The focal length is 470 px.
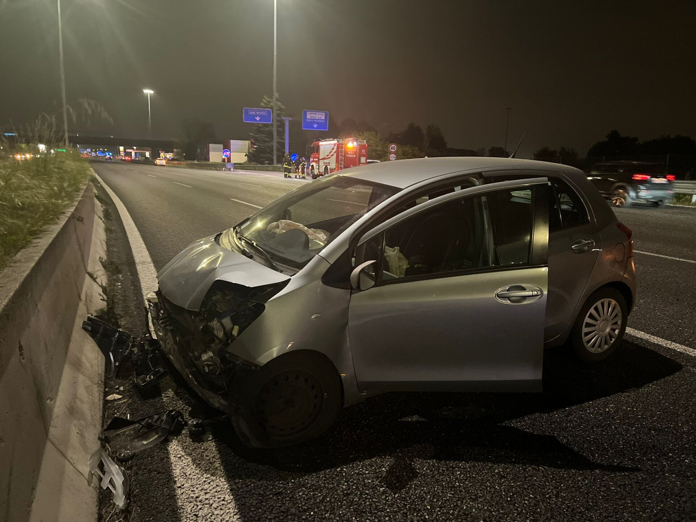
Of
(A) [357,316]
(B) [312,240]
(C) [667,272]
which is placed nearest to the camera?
(A) [357,316]

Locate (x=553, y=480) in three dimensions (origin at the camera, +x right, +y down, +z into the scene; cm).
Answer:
(108, 116, 245)

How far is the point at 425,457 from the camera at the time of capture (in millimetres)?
2623

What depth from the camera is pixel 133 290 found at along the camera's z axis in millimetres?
5246

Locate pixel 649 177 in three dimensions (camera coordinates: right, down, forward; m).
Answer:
(11.14, -3.11, 17.23)

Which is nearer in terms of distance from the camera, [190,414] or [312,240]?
[190,414]

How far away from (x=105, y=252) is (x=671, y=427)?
7.06 m

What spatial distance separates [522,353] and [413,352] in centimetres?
67

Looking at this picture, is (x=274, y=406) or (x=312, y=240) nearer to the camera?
(x=274, y=406)

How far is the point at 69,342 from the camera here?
3113mm

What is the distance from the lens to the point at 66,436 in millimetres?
2297

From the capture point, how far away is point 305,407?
2643mm

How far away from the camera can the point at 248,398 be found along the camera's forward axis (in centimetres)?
248

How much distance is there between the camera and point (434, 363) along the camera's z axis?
2.79 metres

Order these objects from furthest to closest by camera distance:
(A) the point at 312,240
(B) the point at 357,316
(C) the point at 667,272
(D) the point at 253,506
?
1. (C) the point at 667,272
2. (A) the point at 312,240
3. (B) the point at 357,316
4. (D) the point at 253,506

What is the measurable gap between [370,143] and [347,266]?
216ft

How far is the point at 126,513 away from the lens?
2135 mm

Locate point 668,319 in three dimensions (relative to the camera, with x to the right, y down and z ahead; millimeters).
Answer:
(3341, 613, 4848)

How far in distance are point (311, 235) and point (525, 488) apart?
218cm

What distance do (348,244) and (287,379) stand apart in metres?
0.84

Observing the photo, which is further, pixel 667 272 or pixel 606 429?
pixel 667 272

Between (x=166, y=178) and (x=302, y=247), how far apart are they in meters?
26.4

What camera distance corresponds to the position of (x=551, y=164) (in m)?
3.67
